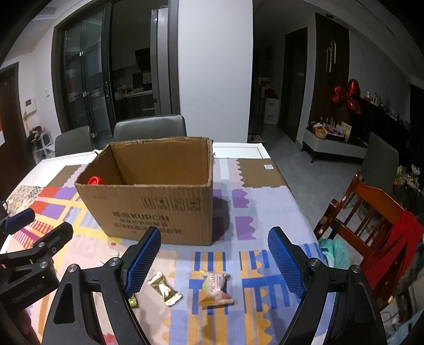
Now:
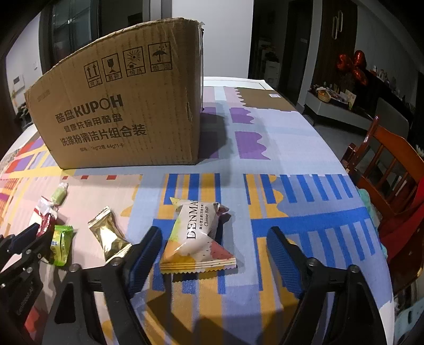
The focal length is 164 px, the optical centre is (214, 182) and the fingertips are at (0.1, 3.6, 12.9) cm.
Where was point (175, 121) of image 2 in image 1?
[200, 230]
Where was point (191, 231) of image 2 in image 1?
[213, 288]
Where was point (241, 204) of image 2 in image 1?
[237, 270]
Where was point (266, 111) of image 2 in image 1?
[259, 191]
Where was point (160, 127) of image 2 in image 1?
[191, 231]
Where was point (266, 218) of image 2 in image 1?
[250, 278]
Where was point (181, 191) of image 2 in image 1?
[203, 263]
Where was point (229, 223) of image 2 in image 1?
[230, 281]
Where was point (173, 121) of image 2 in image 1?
[199, 230]
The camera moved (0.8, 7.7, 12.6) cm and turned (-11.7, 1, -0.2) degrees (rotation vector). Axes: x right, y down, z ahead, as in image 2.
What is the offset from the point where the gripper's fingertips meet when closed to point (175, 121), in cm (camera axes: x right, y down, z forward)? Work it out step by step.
Same point in image 1: (200, 230)
Lens distortion: too large to triangulate
Depth ≈ 13.6 cm
Right of the camera ≈ -3.5 cm
Down from the camera ≈ -5.5 cm
From the fingertips = (right, down, depth) - fingertips = (-3.5, -5.5, 13.6) - (0.1, 3.6, 12.9) = (-3.6, -9.1, 0.7) cm
Would the fingertips close on that exact spot? no
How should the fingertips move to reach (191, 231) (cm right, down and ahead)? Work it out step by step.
Same point in image 1: (213, 288)
Lens distortion: large, but it has little effect on this depth
Corrected for the turn = (213, 288) rotated by (11.7, -1, 0.2) degrees = (210, 246)
Shift in x = 210 - 191 = 19 px
Pixels from centre = 210 - 214 = -4 px
Depth = (focal length * move right - pixels from centre * move ahead) / shift = (164 * 0.8 - (-4) * 12.6) / 19 = (131.2 - (-50.4)) / 19 = 181.6 / 19 = 9.6 cm
Right of the camera = (x - centre x) * depth / focal length = (191 - 214) * 9.6 / 164 = -1.3 cm
Down from the camera = (y - centre y) * depth / focal length = (231 - 182) * 9.6 / 164 = 2.9 cm
From the fingertips = (right, down, depth) - fingertips = (-1.3, 2.9, 9.6) - (0.1, 3.6, 12.9) = (-1.4, -0.7, -3.3) cm
Would the fingertips close on that exact spot? maybe
